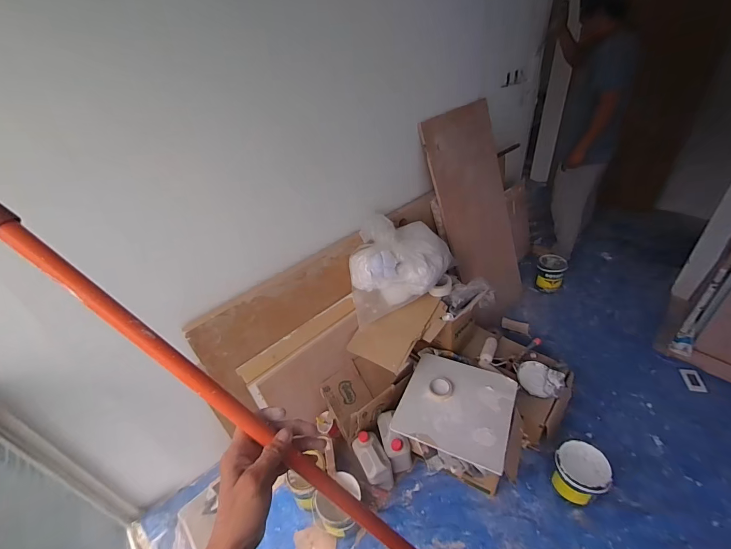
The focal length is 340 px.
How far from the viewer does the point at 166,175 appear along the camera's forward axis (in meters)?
1.24

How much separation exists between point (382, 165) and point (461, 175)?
495 millimetres

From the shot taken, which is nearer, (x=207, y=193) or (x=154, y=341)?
(x=154, y=341)

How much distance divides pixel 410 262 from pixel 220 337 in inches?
32.32

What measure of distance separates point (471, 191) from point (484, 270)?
499 millimetres

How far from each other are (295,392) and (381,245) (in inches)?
30.33

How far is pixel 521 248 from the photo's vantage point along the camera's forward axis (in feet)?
8.47

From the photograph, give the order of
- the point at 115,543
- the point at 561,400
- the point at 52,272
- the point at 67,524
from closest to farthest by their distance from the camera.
the point at 52,272, the point at 67,524, the point at 115,543, the point at 561,400

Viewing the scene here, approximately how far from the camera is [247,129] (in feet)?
4.62

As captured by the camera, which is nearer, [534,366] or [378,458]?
[378,458]

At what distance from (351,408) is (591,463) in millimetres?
1014

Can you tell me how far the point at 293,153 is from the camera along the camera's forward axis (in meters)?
1.56

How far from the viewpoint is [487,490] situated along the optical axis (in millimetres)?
1413

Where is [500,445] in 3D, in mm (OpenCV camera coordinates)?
(487, 618, 1231)

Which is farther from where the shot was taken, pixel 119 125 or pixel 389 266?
pixel 389 266

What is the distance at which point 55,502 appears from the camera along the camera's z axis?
1.03 m

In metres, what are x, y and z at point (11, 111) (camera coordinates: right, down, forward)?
(-0.892, -0.411, 0.858)

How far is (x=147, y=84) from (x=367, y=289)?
3.651ft

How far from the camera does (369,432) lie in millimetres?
1465

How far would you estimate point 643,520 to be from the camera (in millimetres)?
1285

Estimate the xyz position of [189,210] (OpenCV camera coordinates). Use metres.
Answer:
(-0.681, -0.247, 1.315)

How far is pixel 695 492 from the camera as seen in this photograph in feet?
4.54

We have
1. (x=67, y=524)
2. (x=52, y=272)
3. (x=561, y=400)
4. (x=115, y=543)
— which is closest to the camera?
(x=52, y=272)
